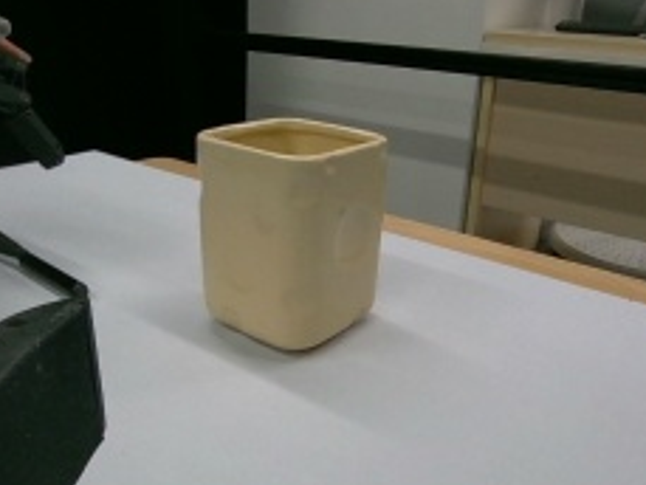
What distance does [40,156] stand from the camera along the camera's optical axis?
43.2cm

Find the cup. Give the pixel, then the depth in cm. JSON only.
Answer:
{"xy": [291, 229], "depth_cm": 29.5}

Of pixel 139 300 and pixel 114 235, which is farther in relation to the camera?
pixel 114 235

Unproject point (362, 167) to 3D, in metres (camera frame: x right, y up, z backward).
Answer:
(0.020, 0.038, -0.314)

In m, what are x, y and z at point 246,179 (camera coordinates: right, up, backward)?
(-0.037, 0.030, -0.300)

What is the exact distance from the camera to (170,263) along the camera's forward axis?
0.440m

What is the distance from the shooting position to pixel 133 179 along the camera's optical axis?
2.115 feet

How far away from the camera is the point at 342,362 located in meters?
0.325

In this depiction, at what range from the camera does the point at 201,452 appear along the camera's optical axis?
25.4 cm

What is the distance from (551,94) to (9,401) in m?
1.480

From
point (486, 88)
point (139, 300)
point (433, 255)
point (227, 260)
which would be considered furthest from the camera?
point (486, 88)

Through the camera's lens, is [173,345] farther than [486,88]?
No

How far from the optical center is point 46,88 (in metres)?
1.507

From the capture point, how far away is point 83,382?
0.082 m

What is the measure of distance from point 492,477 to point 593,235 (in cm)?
189.8

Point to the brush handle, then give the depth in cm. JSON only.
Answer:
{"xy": [29, 263], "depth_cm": 41.1}

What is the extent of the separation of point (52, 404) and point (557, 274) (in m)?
0.471

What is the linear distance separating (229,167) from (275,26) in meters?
1.575

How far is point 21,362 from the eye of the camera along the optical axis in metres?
0.069
